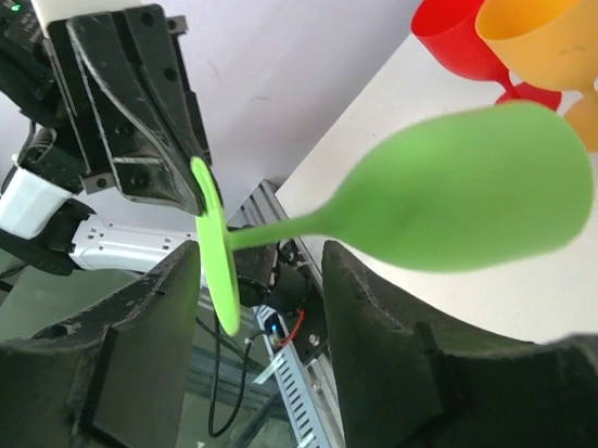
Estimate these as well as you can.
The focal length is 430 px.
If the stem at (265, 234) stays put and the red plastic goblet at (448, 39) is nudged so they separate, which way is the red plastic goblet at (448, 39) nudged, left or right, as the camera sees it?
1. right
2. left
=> 1
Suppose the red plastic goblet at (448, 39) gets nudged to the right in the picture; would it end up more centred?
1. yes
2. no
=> 2
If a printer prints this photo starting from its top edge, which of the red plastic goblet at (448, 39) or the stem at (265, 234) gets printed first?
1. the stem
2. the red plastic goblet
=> 2
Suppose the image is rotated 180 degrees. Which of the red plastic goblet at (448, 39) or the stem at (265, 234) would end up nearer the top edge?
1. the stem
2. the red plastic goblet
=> 1
